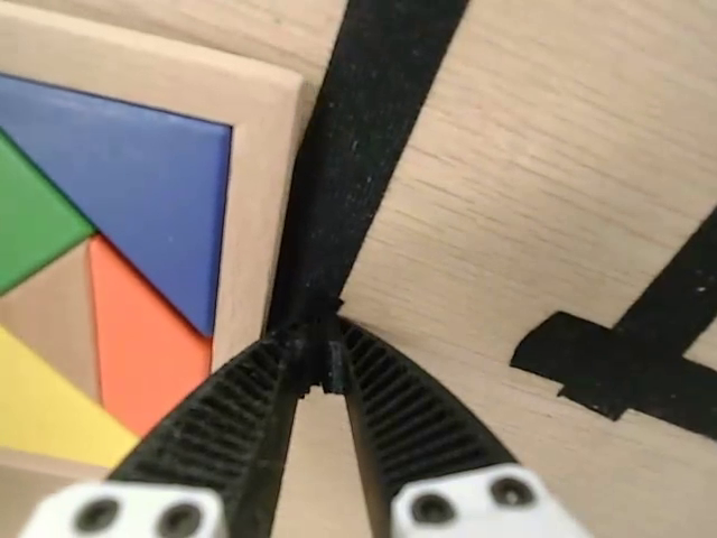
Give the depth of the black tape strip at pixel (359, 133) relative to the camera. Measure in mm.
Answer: 95 millimetres
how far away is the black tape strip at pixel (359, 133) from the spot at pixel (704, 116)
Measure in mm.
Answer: 62 millimetres
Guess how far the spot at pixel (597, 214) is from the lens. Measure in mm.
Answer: 101 millimetres
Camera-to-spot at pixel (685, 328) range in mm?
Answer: 114 millimetres
